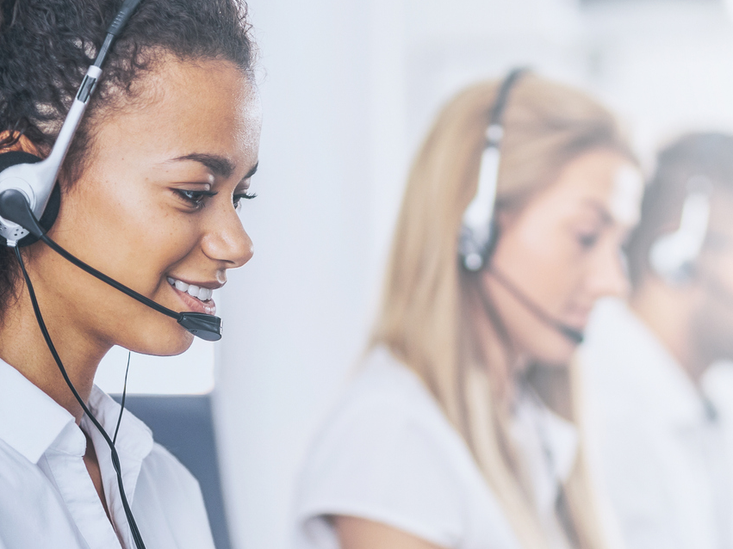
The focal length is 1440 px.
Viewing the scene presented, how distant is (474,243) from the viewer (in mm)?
1592

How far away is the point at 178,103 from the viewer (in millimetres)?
987

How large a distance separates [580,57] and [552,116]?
8.84 feet

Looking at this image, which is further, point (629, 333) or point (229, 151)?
point (629, 333)

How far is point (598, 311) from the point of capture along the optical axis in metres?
3.82

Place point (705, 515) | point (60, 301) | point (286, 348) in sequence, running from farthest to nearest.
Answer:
1. point (705, 515)
2. point (286, 348)
3. point (60, 301)

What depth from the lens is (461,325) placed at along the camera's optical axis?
159 cm

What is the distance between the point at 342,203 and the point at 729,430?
2122 millimetres

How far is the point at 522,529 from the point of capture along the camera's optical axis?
4.89 ft

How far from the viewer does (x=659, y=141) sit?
4103mm

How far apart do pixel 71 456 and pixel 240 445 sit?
1052mm

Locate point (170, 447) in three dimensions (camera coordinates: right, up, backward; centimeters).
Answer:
(-18, -16, -136)

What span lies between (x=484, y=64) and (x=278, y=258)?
2.29 meters

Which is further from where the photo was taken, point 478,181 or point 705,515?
point 705,515

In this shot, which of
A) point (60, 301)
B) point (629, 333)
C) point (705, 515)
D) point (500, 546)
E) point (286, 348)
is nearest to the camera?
point (60, 301)

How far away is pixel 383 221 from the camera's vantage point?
346 centimetres

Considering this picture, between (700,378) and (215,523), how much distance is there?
158cm

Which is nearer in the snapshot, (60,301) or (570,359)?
(60,301)

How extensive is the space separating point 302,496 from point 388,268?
11.4 inches

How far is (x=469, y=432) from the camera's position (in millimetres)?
1521

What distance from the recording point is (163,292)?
0.99 metres

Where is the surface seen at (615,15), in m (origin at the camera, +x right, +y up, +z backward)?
(0.56, 0.58, -3.24)

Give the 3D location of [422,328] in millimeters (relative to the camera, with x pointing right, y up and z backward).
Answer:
(62, -59, -1586)
